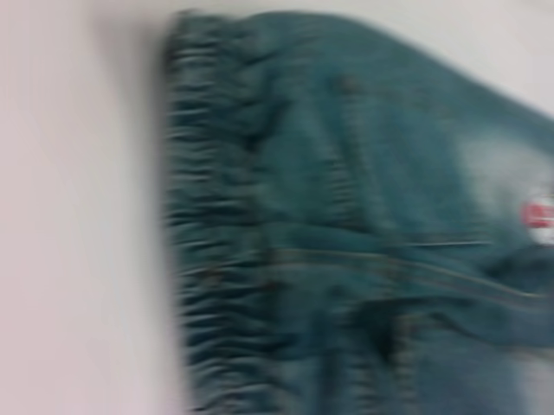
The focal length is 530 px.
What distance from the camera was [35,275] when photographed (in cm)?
22.5

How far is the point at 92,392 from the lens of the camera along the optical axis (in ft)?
0.73

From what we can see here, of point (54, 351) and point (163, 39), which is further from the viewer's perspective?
point (163, 39)

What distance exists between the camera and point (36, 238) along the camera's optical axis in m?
0.23

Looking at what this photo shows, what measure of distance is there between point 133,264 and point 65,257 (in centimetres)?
3.1

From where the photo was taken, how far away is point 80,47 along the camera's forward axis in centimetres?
26.7

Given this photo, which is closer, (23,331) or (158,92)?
(23,331)

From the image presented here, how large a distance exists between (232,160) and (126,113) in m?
0.06

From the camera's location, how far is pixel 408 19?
472mm

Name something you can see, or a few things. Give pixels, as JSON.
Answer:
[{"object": "gathered waist", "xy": [215, 216]}]

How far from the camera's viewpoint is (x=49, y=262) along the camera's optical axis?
23.0 centimetres

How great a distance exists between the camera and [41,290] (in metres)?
0.23

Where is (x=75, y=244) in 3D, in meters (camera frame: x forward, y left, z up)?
(0.238, 0.088, -0.015)

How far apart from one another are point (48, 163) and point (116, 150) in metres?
0.03

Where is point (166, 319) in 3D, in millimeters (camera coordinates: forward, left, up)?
(252, 50, -52)

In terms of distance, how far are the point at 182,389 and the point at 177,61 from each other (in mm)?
176

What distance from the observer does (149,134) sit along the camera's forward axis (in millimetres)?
276
